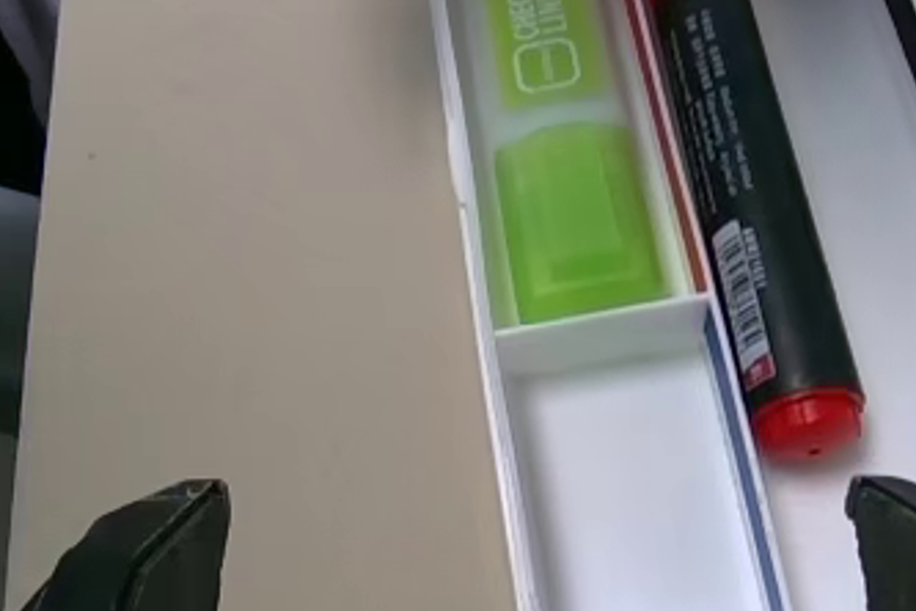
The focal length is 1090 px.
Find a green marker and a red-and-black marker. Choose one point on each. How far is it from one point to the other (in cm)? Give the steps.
Green marker: at (557, 103), depth ≈ 19.4 cm
Red-and-black marker: at (749, 180), depth ≈ 17.9 cm
Offset across the image ≈ 3.5 cm
Depth offset = 19.4 - 17.9 = 1.5 cm
Total distance = √(offset across the image² + depth offset²) = √(3.5² + 1.5²) = 3.8 cm
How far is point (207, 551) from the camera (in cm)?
11.2
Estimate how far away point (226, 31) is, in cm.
23.3
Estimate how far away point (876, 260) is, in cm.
18.3
